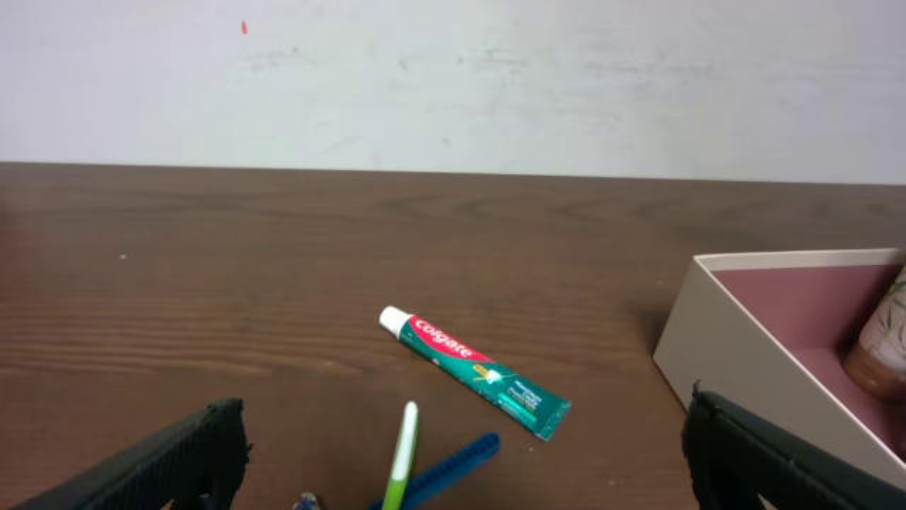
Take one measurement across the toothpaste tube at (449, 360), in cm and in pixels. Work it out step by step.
True span ≈ 14.3 cm
Endpoints: (380, 321), (559, 422)
Span in the image = √((559 − 380)² + (422 − 321)²) = 206 px
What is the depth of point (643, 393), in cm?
31.0
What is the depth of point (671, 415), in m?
0.296
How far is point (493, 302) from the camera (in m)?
0.385
